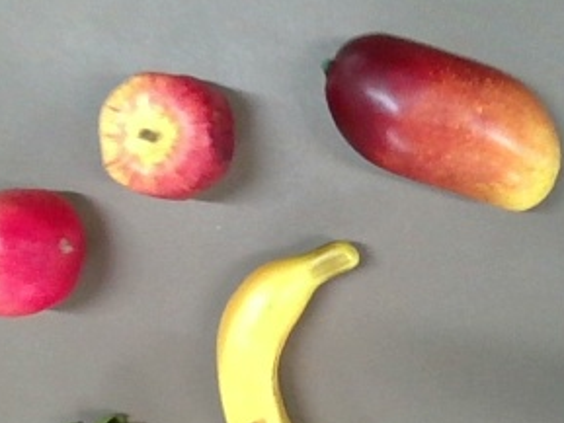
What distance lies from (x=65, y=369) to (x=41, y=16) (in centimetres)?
21.9

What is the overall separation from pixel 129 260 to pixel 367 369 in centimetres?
15.5

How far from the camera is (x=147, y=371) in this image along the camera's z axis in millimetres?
460

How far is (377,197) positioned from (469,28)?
0.10 metres

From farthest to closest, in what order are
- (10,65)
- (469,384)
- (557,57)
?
(10,65) > (469,384) > (557,57)

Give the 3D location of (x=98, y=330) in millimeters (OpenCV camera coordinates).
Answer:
(-115, 74, 463)

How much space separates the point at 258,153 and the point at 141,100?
0.08m

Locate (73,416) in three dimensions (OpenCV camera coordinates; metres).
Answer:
(-0.135, 0.132, 0.473)

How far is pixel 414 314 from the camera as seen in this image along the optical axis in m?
0.43

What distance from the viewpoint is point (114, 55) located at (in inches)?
17.31

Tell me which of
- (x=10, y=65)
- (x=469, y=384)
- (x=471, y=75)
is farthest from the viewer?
(x=10, y=65)

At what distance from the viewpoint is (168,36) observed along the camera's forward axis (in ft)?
1.42

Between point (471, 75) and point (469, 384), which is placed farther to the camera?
point (469, 384)

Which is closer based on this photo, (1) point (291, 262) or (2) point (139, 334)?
(1) point (291, 262)

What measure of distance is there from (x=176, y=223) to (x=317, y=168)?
0.09m

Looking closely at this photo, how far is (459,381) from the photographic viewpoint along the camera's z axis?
426mm

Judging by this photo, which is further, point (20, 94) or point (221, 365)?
point (20, 94)

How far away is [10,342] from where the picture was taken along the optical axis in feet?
1.56

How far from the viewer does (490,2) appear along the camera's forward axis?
0.40 metres

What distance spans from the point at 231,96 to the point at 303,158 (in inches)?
2.13

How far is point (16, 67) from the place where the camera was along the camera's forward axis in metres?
0.45

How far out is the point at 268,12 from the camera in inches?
16.58

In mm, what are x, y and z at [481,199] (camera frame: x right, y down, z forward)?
(97, -5, 381)
